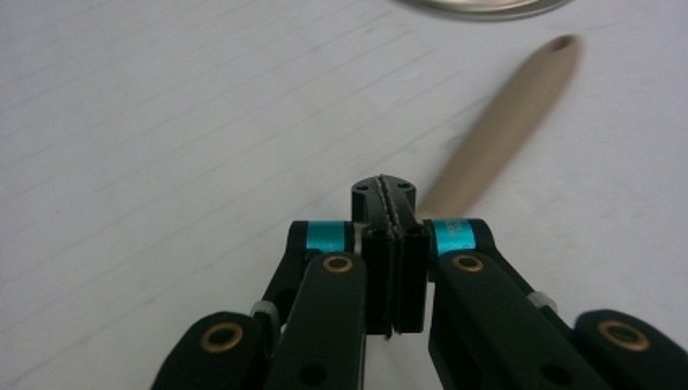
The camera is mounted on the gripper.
(1) Quick one: depth of the surface at x=38, y=268? Round it.
Solution: The depth of the surface at x=38, y=268 is 5 in.
(2) How far does the camera sit from the surface at x=305, y=182? Round it.
Solution: The range from the camera to the surface at x=305, y=182 is 6 in.
(3) Does the camera see the surface at x=54, y=51 from a shorter distance than the surface at x=44, y=277? (yes/no)
Solution: no
(4) Say whether the surface at x=653, y=260 sits closer to the lens than the surface at x=435, y=51 does. (yes/no)
Solution: yes
(5) Compute the depth of the surface at x=94, y=234 in camera coordinates. Round it.
Solution: The surface at x=94, y=234 lies at roughly 6 in from the camera.
(6) How far apart are the surface at x=44, y=277 and the surface at x=435, y=51 in real space, point to point? Round it.
Solution: The distance from the surface at x=44, y=277 to the surface at x=435, y=51 is 8 in.
(7) Measure how far the surface at x=38, y=268 and the surface at x=305, y=182 are from each other. Round it.
Solution: A string stretched from the surface at x=38, y=268 to the surface at x=305, y=182 would measure 4 in.
